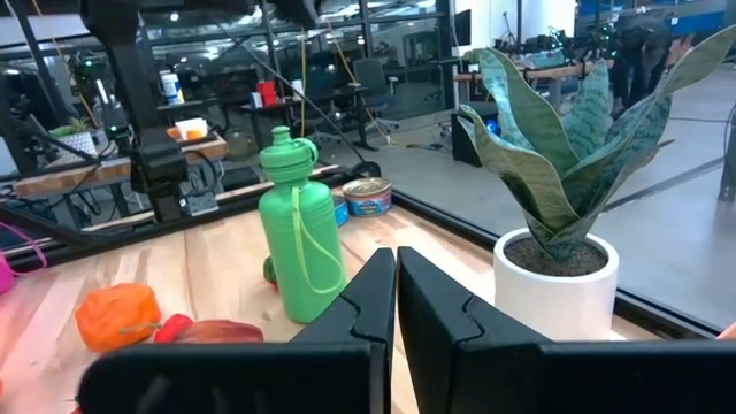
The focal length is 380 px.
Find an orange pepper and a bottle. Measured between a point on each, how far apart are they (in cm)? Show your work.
Orange pepper: pixel (119, 314), depth ≈ 36.8 cm
Bottle: pixel (294, 206), depth ≈ 33.6 cm
Offset across the image ≈ 21.1 cm
Depth offset = 36.8 − 33.6 = 3.2 cm
Distance = √(offset across the image² + depth offset²) = √(21.1² + 3.2²) = 21.3 cm
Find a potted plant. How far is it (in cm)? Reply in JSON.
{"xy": [564, 160], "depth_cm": 26.0}
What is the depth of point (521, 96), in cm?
25.3
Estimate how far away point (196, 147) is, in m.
1.64
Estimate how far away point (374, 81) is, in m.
5.11
